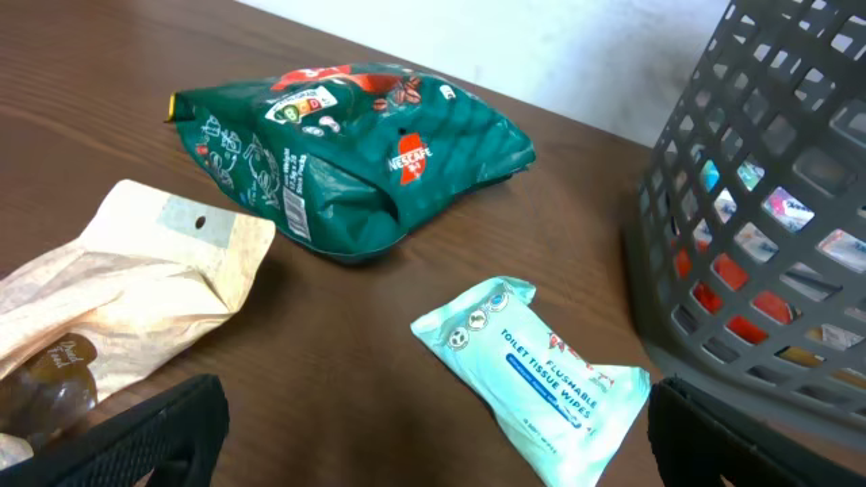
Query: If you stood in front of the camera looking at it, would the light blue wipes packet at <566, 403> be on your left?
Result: Yes
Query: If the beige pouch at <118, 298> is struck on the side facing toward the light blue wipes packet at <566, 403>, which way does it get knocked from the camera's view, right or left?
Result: Left
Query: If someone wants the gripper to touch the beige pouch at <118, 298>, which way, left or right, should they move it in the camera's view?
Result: Left
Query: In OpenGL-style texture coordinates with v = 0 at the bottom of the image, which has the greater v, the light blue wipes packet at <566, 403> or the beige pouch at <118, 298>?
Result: The beige pouch
